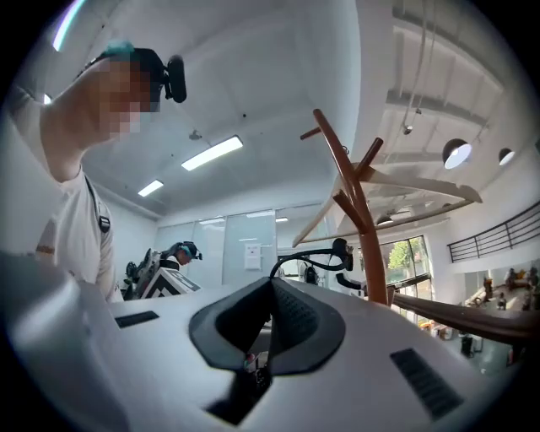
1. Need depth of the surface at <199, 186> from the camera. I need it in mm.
3356 millimetres, roughly.
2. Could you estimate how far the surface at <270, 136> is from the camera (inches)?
The depth is 94.4 inches.
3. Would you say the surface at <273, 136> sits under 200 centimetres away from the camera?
Nope.
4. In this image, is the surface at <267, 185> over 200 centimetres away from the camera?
Yep.
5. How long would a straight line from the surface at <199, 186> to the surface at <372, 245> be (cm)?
Just about 401.7 centimetres.
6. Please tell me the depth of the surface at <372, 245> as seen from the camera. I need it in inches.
Depth: 7.0 inches.
